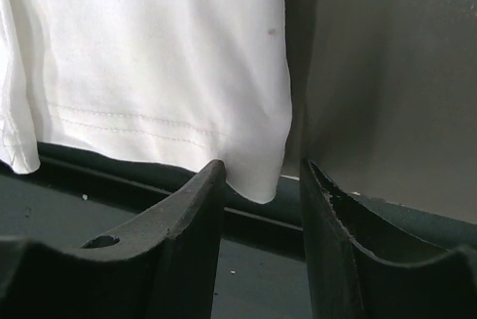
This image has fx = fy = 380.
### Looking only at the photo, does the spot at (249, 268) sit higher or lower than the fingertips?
In the photo, the spot at (249, 268) appears lower than the fingertips.

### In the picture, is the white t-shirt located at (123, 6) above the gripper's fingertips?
Yes.

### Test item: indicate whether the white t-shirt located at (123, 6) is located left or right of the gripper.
The answer is left.

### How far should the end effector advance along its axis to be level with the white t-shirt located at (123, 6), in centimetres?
3.6 cm or so.

